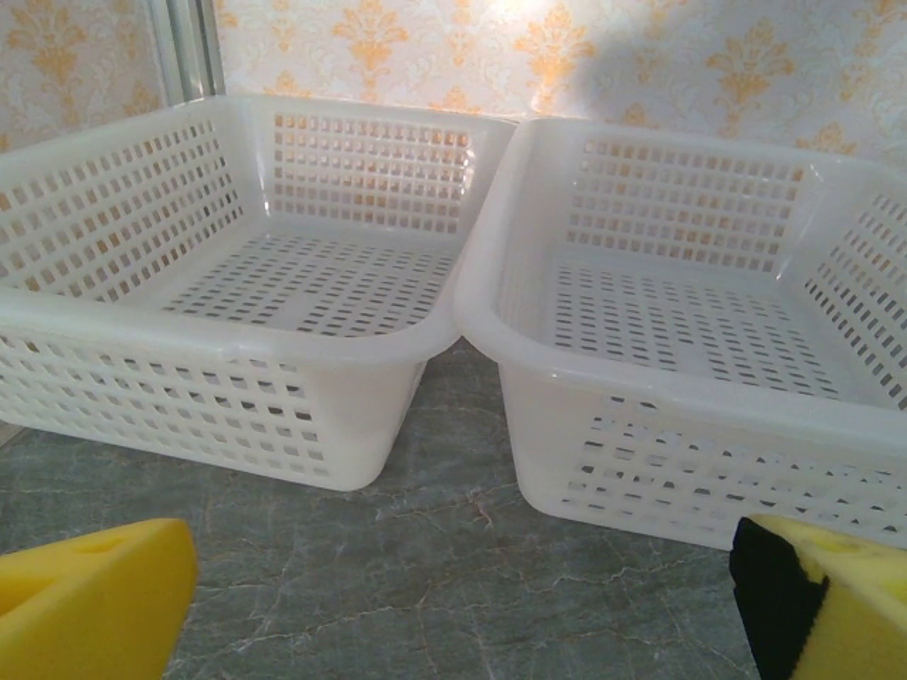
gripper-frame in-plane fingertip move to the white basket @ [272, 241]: left 0.150 m, then down 0.053 m
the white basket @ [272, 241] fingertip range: 0.409 m
